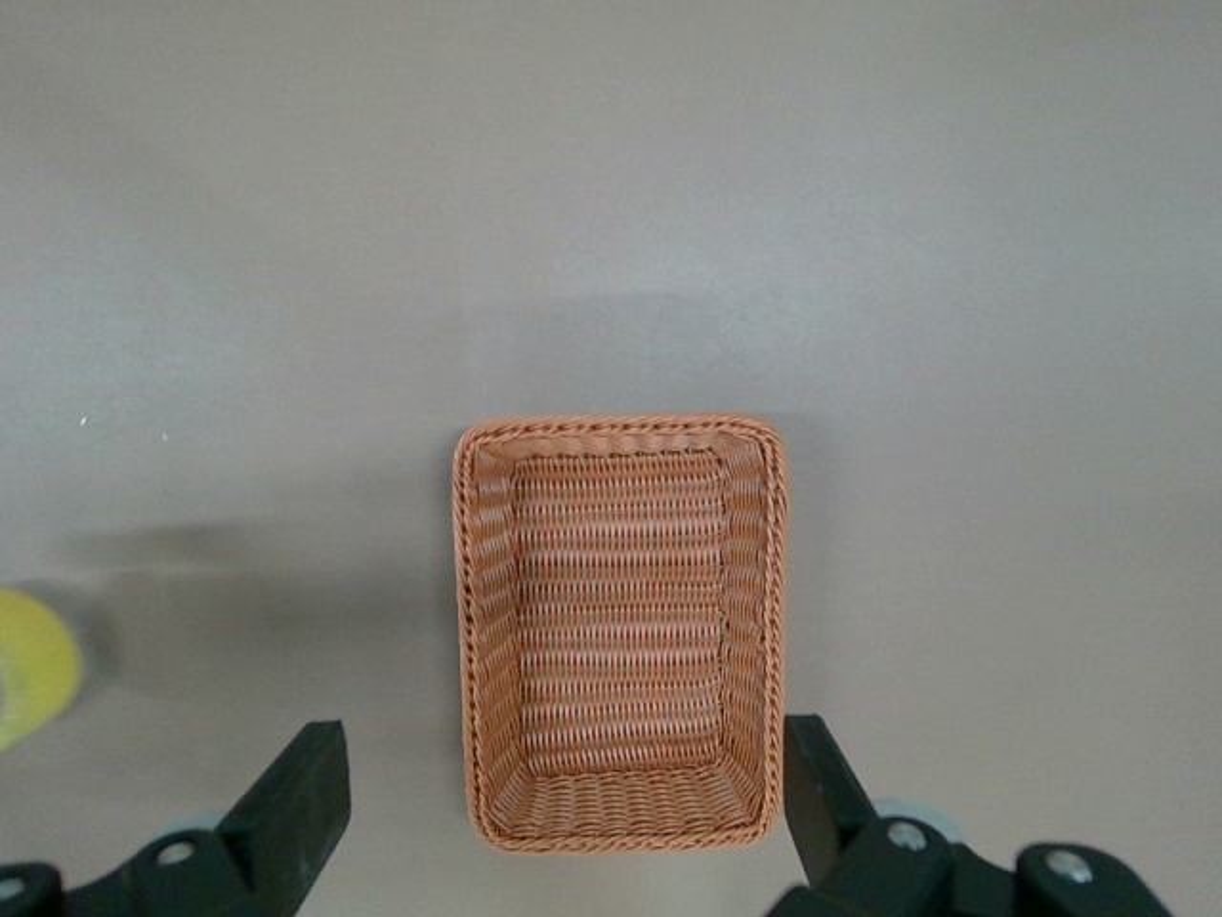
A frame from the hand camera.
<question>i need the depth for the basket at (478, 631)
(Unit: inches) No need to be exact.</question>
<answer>It's 22in away.</answer>
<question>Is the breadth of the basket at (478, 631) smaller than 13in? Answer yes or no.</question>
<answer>Yes.</answer>
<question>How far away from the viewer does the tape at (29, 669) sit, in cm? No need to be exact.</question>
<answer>Estimated at 55cm.</answer>
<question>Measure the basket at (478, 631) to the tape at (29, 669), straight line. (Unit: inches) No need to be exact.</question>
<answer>They're about 13in apart.</answer>
